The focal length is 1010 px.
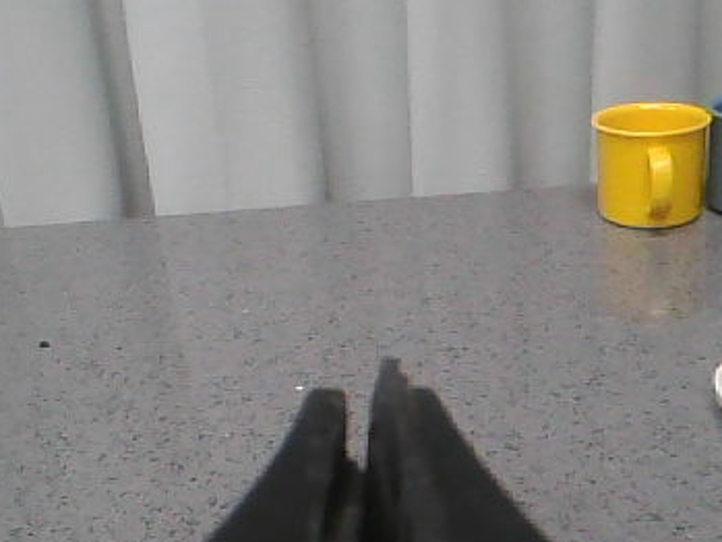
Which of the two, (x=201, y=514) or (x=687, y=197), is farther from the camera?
(x=687, y=197)

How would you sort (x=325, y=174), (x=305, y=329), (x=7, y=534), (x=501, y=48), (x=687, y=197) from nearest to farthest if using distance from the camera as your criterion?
(x=7, y=534) → (x=305, y=329) → (x=687, y=197) → (x=501, y=48) → (x=325, y=174)

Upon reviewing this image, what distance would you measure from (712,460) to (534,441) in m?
0.074

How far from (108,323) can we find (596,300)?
28.6 centimetres

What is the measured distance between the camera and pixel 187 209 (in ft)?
2.548

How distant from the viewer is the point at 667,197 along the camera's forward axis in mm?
647

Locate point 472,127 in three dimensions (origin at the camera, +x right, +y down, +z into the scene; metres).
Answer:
(0.083, -0.107, 0.748)

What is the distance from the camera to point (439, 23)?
717 millimetres

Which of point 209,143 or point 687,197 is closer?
point 687,197

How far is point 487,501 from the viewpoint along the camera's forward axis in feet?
0.301

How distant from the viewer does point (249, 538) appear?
85 millimetres

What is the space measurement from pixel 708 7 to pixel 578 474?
0.429 meters

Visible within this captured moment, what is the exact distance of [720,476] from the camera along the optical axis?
1.370 feet

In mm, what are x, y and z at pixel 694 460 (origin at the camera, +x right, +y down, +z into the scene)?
(140, 79, 430)

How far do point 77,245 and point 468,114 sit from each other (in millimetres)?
300

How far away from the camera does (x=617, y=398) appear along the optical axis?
48.0 cm

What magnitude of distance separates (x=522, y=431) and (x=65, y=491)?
202mm

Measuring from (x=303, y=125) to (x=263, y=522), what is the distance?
2.209ft

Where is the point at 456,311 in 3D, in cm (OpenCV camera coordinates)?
(5.4, 2.3, 58.0)

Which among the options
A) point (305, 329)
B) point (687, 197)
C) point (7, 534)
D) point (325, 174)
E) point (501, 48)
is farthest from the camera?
point (325, 174)

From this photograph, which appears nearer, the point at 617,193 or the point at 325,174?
the point at 617,193

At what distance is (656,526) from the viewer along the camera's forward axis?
0.391 metres

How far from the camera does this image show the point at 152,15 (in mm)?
714
